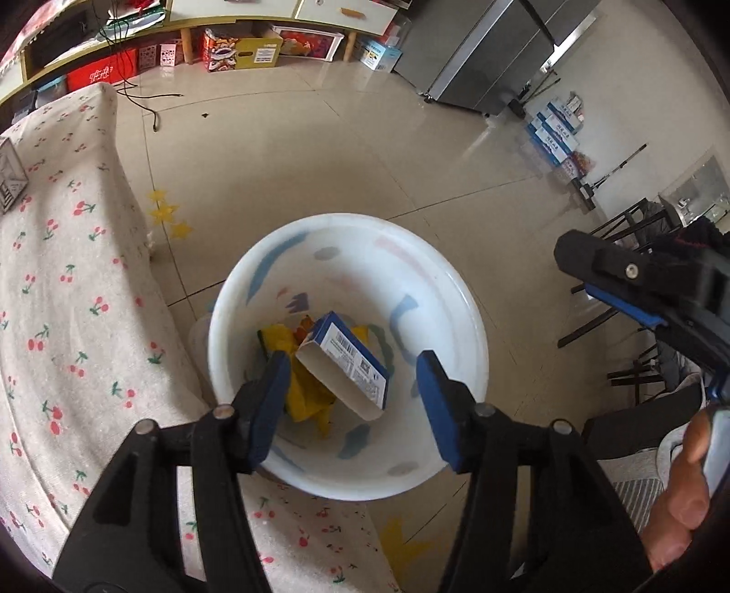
(1) Which one's nearer, the point at (481, 104) or the white plastic bin at (461, 292)?
Solution: the white plastic bin at (461, 292)
(2) What's the straight distance from the point at (571, 167) over to the white plastic bin at (461, 292)? Report lengths in cm.
Solution: approx. 313.7 centimetres
(3) Please report the distance between the lens and the point at (478, 346). Report lengths in cm.
Solution: approx. 19.3 centimetres
(4) How much more distant from the viewpoint is the point at (571, 167) than the point at (434, 485)? Report lengths in cm.
Solution: approx. 163.1 centimetres
(5) Roughly how far is the point at (481, 104) from the point at (478, 346) in the actual scene? Report lengths in cm.
Solution: approx. 177.0 centimetres
(6) What's the z-distance of the point at (508, 396) from the camera? Report lengths in cm.
Solution: approx. 59.7 centimetres
(7) I'd like the distance from the camera to the point at (398, 354). Report lengths in cm.
Solution: approx. 29.5 centimetres
(8) Give me the depth of the point at (336, 137). Report lengths in cm.
Solution: approx. 73.8 centimetres
